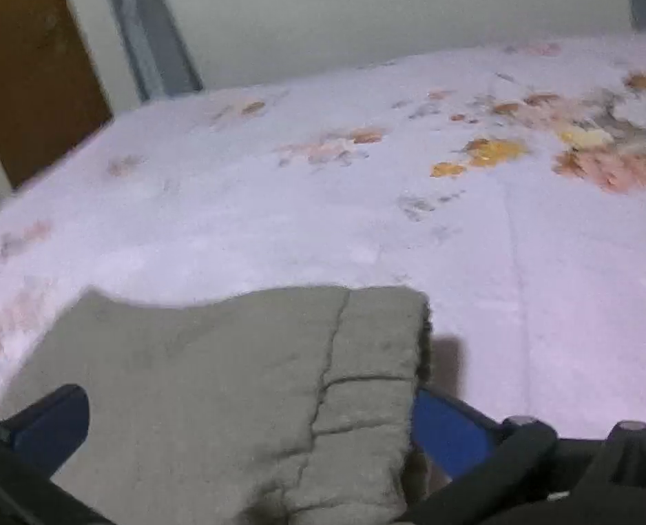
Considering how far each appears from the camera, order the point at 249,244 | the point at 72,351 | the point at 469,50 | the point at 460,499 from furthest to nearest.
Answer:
the point at 469,50 > the point at 249,244 > the point at 72,351 > the point at 460,499

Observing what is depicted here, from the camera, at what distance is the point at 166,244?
55.9cm

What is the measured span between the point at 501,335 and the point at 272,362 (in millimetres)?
149

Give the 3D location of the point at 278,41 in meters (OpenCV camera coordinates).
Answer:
(-0.138, -0.766, 1.661)

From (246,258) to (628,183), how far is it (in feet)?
1.238

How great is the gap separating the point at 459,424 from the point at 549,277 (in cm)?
27.2

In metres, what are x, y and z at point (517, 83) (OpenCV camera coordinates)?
(0.322, -0.286, 0.755)

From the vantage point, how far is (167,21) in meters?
1.655

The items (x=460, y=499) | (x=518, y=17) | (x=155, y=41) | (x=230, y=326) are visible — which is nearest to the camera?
(x=460, y=499)

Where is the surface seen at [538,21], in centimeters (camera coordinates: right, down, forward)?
(70.9, -76.1, 140.8)

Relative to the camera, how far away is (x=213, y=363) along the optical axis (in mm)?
283

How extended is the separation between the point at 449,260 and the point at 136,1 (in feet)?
5.334

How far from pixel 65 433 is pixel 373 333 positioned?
170 mm

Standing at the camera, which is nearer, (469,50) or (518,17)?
(469,50)

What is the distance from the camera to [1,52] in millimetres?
1876

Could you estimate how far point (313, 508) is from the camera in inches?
7.48

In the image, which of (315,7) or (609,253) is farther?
(315,7)

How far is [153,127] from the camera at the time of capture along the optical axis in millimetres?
1147

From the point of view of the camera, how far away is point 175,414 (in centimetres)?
26.2

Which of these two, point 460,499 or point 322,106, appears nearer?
point 460,499

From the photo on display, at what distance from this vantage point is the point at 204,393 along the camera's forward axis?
10.51 inches

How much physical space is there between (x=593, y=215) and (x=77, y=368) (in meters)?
0.426

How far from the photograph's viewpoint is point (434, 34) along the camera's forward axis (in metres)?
1.520
